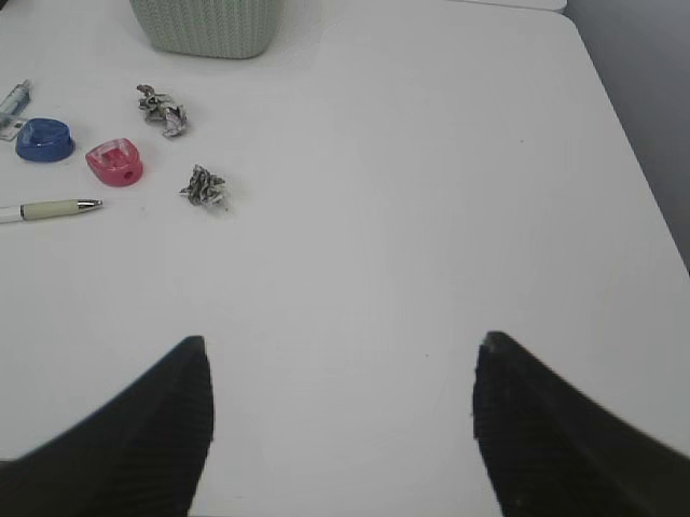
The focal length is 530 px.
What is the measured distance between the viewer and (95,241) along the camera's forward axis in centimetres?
40.0

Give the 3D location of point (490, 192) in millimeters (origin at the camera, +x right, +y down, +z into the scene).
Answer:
(128, -41, 473)

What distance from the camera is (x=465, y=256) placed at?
426 mm

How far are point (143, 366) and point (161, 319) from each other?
35 mm

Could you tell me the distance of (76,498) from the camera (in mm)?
63

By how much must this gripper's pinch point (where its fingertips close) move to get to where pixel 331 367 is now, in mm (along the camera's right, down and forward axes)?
(-9, 62, 237)

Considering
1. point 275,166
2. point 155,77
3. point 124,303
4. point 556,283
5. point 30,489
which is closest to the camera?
point 30,489

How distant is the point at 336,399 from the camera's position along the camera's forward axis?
1.133 feet

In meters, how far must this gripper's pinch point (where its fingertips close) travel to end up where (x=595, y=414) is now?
0.06

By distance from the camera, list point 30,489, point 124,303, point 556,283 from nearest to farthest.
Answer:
1. point 30,489
2. point 124,303
3. point 556,283

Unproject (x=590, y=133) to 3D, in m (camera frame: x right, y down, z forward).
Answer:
(0.245, -0.106, 0.537)

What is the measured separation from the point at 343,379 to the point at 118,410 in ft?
0.91

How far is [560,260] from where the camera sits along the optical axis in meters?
0.43

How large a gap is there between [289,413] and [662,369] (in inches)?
10.53

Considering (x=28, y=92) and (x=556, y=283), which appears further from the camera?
(x=28, y=92)

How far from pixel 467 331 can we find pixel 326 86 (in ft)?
0.96

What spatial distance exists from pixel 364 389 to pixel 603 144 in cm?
35.6

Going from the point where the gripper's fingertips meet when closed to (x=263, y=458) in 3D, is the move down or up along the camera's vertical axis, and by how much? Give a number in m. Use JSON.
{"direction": "down", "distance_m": 0.106}

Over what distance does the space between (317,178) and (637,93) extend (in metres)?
0.41

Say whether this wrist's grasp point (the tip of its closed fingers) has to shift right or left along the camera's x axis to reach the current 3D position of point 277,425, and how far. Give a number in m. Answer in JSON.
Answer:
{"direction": "left", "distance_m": 0.042}

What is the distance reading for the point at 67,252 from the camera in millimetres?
391

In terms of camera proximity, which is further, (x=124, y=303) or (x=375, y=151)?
(x=375, y=151)

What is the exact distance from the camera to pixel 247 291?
0.39 m

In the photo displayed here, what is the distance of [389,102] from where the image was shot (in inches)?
21.11

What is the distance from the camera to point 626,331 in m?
0.40

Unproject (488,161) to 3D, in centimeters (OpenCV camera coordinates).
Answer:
(13.3, -7.3, 49.8)

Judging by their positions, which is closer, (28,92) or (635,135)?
(28,92)
